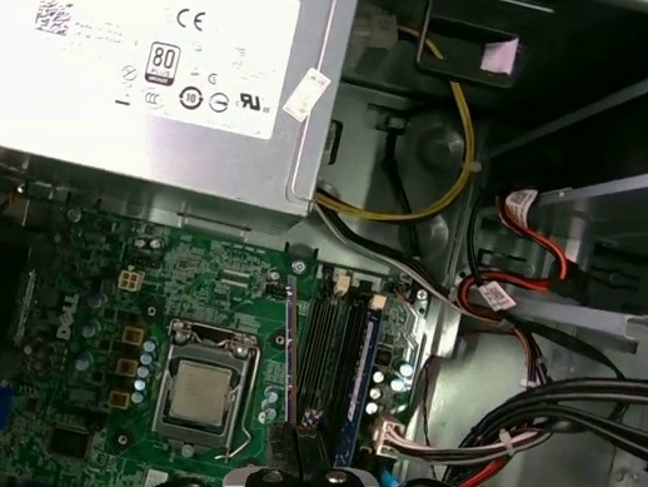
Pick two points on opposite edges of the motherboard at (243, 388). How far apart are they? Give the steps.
Physical size: about 20.8 cm
Opposite edges: (12, 346), (374, 413)
Size in the image = sqrt((374 - 12)^2 + (413 - 346)^2) = 368 px
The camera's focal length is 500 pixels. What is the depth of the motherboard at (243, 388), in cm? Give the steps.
Depth = focal length * physical size / size in the image = 500 * 20.8 / 368 = 28.3 cm
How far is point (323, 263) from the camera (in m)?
0.286
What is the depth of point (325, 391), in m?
0.278
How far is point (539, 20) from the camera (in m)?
0.147
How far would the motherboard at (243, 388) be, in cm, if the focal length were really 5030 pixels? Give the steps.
Depth = focal length * physical size / size in the image = 5030 * 20.8 / 368 = 284.3 cm
